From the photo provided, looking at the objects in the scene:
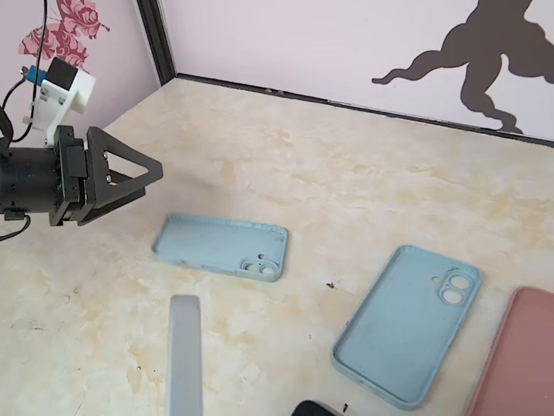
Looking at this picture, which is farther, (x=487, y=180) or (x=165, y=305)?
(x=487, y=180)

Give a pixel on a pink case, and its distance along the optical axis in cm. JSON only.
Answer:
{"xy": [548, 393], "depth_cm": 32.8}

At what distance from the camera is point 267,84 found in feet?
2.503

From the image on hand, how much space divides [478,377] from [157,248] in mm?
340

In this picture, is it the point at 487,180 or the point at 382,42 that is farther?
the point at 382,42

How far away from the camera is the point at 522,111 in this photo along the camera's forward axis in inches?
22.61

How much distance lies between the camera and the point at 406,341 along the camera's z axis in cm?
36.3

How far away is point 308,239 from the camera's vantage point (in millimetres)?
464

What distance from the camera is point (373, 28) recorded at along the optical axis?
0.615 meters

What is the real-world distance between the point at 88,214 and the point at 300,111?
1.343 ft

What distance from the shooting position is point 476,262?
0.424m

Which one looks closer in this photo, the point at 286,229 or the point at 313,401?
the point at 313,401

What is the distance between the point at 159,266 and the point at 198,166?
7.42 inches

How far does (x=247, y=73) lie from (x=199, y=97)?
10.1 cm

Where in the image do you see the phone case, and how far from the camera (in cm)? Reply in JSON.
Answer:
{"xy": [220, 245], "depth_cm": 46.8}

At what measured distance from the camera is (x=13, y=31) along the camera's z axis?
0.601 metres

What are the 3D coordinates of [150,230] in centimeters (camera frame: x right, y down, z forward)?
(-17.2, 2.8, 50.1)

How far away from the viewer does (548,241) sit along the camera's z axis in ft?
1.425

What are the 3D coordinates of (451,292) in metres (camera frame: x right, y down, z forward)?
(0.150, 0.074, 0.396)
